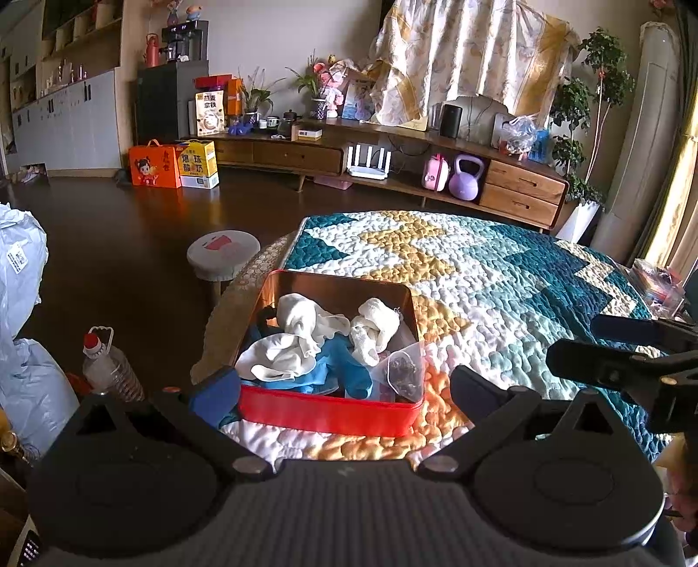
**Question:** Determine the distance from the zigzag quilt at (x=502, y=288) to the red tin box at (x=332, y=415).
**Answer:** That's roughly 1.4ft.

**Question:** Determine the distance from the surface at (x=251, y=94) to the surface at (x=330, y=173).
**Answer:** That's roughly 3.0ft.

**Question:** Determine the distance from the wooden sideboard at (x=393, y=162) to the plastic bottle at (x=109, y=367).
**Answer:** That's roughly 6.4ft.

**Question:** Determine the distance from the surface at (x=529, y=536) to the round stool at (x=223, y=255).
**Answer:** That's roughly 3.9ft.

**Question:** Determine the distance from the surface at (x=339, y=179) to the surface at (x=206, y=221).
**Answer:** That's roughly 2.8ft.

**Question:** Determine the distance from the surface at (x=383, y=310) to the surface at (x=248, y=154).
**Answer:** That's roughly 6.4ft.

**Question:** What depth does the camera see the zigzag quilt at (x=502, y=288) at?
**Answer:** Roughly 1.8ft from the viewpoint.

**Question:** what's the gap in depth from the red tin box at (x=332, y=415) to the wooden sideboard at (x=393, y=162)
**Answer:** I'd say 5.8ft.

